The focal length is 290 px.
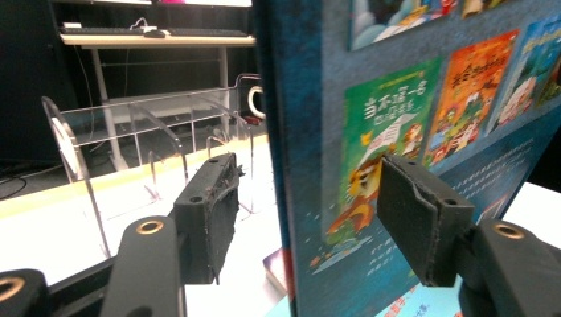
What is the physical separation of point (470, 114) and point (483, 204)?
11.7 cm

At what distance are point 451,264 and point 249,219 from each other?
0.984ft

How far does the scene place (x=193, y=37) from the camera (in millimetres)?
1466

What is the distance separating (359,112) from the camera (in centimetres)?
9.0

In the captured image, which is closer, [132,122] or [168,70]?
[132,122]

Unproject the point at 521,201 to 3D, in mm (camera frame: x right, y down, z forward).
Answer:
(358, 63, 423)

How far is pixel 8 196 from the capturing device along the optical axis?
1383 mm

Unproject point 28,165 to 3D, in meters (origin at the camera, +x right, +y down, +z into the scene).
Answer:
(-1.451, 0.038, 1.635)

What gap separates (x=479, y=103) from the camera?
13.8 cm

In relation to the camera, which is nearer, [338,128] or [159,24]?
[338,128]

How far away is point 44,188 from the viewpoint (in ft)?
4.789

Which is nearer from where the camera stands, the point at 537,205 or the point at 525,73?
the point at 525,73

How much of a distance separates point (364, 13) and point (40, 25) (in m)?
1.587

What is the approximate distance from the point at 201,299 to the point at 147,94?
186.2 cm

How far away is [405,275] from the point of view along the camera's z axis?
0.201 meters

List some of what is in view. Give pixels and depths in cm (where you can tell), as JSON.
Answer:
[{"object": "book", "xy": [409, 99], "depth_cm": 10.3}, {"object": "rack", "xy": [132, 132]}]

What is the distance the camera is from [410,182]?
0.080m

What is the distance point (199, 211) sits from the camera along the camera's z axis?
0.069 meters
